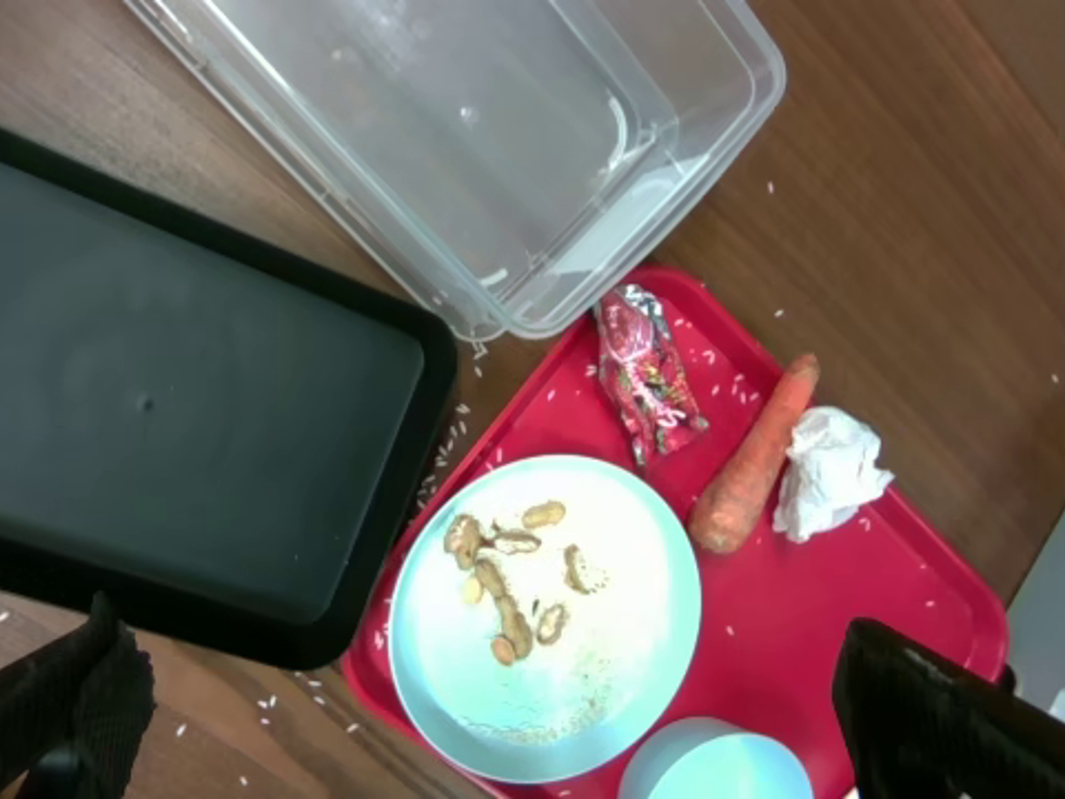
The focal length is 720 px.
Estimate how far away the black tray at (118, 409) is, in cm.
33.6
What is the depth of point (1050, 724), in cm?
6.6
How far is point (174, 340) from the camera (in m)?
0.35
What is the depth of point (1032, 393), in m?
0.52
